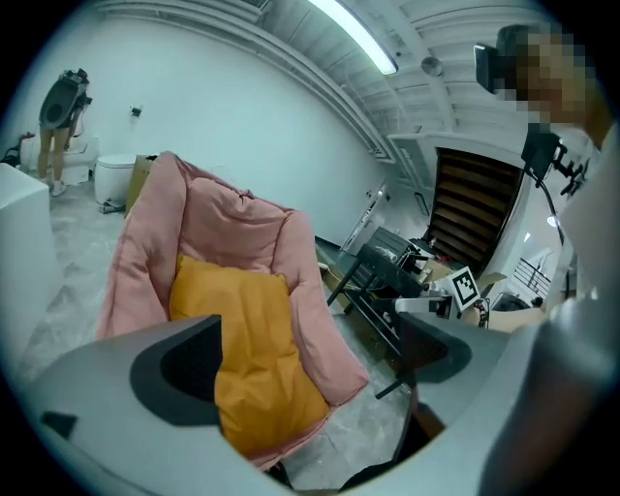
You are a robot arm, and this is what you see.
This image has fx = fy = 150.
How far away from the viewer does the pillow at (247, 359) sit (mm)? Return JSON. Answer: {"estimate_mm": 255}
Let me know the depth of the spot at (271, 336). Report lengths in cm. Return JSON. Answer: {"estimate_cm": 34.1}
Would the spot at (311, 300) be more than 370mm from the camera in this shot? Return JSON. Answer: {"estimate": true}
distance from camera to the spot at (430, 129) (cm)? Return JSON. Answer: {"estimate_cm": 140.9}
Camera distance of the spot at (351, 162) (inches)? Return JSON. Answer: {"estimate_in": 98.6}
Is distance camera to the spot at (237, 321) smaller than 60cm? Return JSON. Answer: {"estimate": true}
